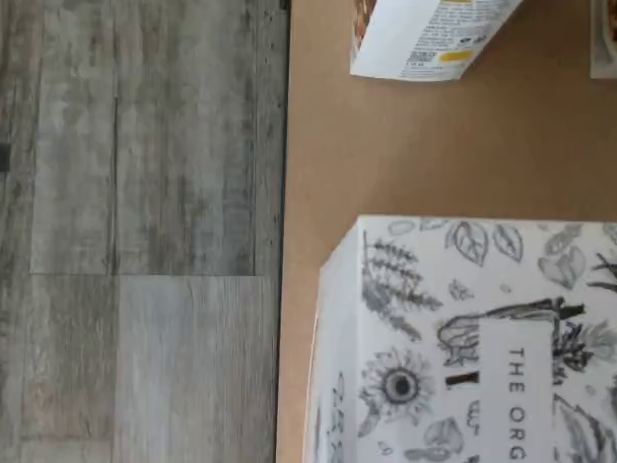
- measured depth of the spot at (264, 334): 378 millimeters
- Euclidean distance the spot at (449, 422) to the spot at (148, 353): 282 millimeters
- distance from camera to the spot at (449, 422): 121 millimeters
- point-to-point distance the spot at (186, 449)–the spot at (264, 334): 82 millimeters
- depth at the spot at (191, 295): 377 millimeters
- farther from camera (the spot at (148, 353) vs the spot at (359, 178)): the spot at (148, 353)
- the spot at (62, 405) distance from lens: 364 millimeters
